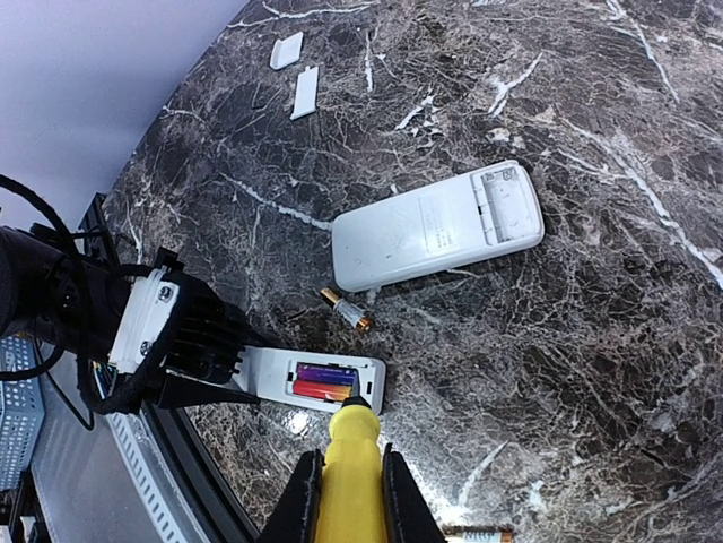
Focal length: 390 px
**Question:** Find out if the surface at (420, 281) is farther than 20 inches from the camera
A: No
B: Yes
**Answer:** A

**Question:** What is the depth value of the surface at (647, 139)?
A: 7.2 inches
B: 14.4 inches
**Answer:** A

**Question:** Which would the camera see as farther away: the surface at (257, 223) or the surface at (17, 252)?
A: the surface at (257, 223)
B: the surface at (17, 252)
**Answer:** A

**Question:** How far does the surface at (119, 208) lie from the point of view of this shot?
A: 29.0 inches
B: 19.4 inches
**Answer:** B

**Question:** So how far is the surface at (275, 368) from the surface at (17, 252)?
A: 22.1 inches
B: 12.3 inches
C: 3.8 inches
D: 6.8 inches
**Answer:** D

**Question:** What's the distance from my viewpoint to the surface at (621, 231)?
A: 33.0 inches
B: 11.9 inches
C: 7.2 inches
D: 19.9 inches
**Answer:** C

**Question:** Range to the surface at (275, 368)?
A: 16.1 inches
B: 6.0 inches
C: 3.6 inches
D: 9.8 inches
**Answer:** D

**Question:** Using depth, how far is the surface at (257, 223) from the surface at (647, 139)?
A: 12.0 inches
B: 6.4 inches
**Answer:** A

